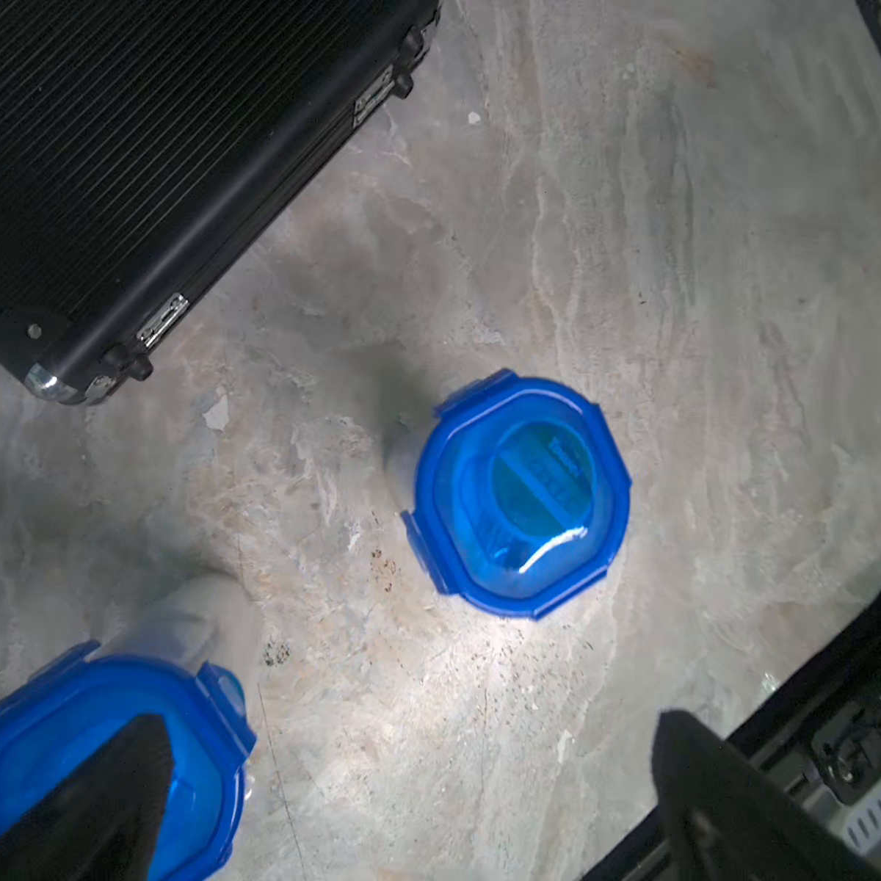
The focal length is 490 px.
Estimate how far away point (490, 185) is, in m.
0.330
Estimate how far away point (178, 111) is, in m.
0.240
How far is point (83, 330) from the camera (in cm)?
23.4
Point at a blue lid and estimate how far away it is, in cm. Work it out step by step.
Position in the image: (519, 518)
Endpoints: (489, 611), (554, 383)
Apparent size = √((554 - 489)² + (611 - 383)²) = 237 px
True size ≈ 8.5 cm
Depth = focal length × true size / apparent size = 490 × 8.5 / 237 = 17.6 cm
